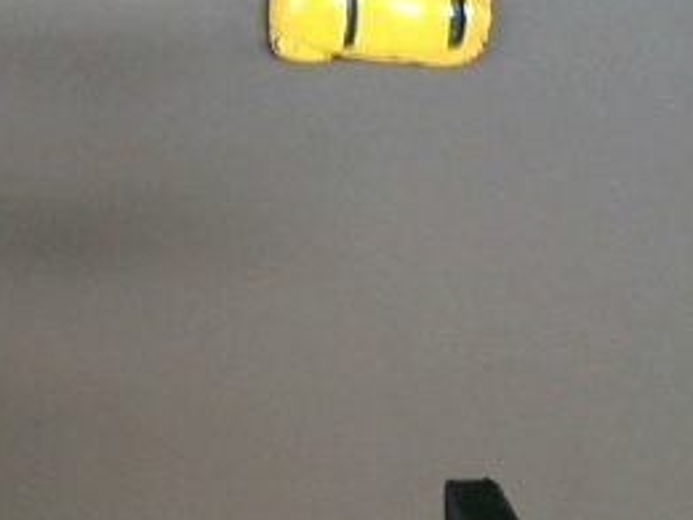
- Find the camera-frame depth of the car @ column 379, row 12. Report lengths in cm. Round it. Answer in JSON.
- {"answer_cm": 46}
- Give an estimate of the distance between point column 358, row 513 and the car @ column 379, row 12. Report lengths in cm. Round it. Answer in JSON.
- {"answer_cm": 28}
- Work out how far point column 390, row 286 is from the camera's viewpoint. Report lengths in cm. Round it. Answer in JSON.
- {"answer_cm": 55}
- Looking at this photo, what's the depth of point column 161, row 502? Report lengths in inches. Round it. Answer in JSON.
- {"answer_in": 23}
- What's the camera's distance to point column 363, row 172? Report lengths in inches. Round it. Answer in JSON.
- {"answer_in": 21}
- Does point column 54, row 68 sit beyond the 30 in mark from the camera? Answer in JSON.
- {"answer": false}
